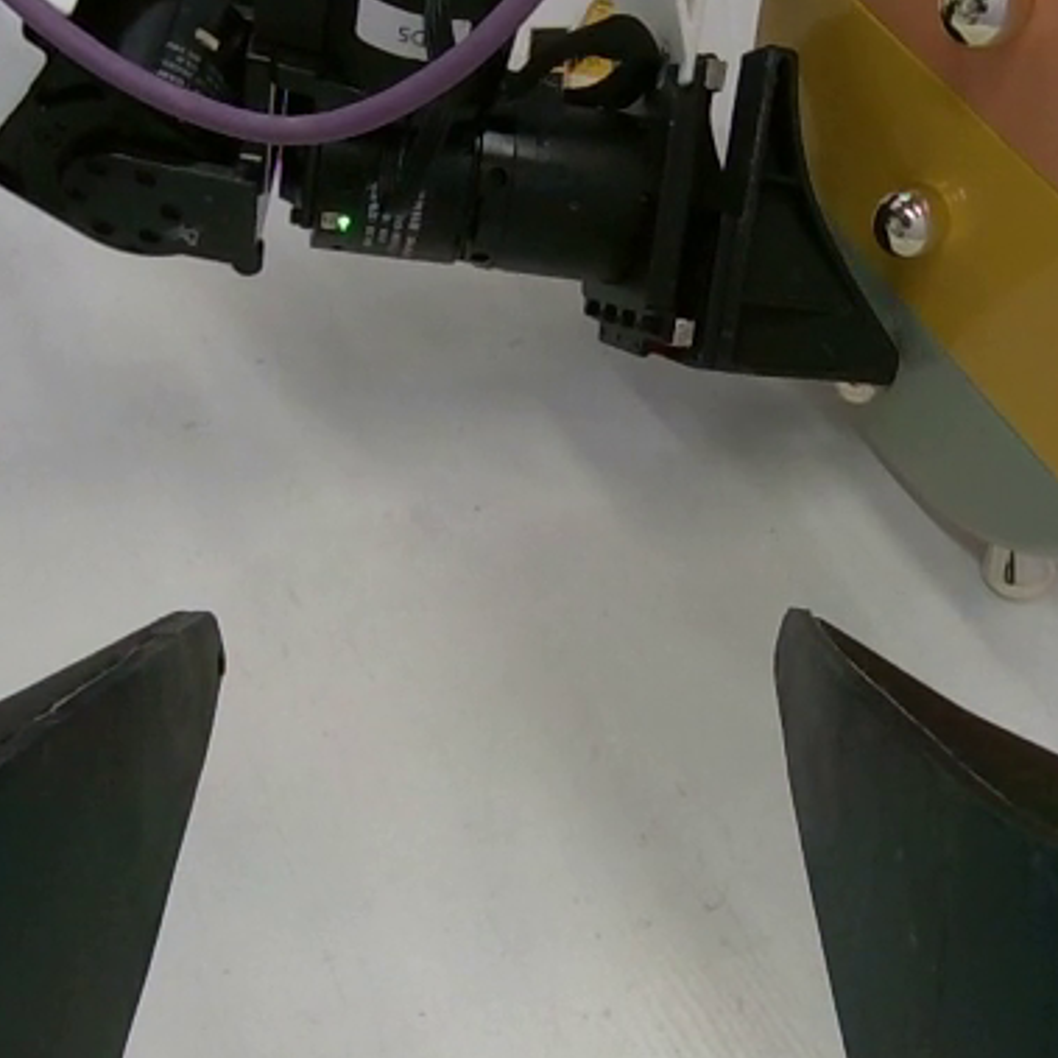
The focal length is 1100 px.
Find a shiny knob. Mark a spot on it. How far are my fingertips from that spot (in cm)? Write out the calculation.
Where the fingertips would meet: at (495, 643), depth: about 14.9 cm
Shiny knob: at (978, 4), depth: about 27.5 cm
Forward = object depth - fingertip depth = 27.5 - 14.9 = 12.6 cm
Right of the fingertips: about 11.7 cm
Down from the fingertips: about -14.8 cm
Straight-line distance = sqrt(forward^2 + right^2 + down^2) = sqrt(12.6^2 + 11.7^2 + (-14.8)^2) = 22.7 cm
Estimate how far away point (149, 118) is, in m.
0.30
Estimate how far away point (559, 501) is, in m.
0.45
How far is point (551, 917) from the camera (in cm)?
36.7
